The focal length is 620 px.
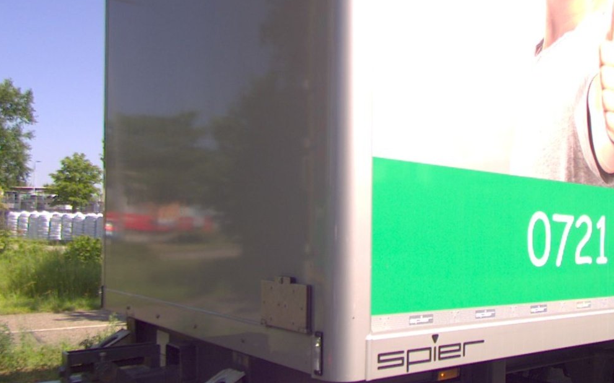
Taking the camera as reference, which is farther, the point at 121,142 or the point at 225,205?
the point at 121,142

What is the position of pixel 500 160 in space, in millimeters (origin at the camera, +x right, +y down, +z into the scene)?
(699, -108, 2168)

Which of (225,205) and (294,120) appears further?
(225,205)

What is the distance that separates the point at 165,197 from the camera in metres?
3.29

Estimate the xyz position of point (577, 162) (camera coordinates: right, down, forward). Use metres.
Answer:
(1.15, -0.12, 2.52)

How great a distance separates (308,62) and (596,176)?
137 cm

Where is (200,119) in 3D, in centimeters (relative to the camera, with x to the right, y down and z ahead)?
(-48, -31, 293)

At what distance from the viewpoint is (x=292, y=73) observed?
2237 mm

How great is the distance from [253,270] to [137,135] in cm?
156

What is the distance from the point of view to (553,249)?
2.44m

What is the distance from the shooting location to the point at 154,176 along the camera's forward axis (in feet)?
11.2

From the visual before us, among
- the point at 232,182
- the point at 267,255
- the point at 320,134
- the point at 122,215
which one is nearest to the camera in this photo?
the point at 320,134

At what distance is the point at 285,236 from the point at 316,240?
21cm

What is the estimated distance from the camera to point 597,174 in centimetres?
260

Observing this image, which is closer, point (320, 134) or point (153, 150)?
point (320, 134)

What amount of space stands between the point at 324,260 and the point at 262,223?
46 centimetres

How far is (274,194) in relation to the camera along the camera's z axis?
2.32 meters

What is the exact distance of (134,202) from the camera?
3.70m

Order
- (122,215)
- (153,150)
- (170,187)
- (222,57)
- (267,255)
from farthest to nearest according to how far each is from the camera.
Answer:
(122,215) → (153,150) → (170,187) → (222,57) → (267,255)

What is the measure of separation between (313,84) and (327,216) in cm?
44

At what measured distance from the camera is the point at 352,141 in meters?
1.94

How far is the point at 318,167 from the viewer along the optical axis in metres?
2.09

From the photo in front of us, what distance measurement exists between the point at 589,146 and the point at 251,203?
1471mm
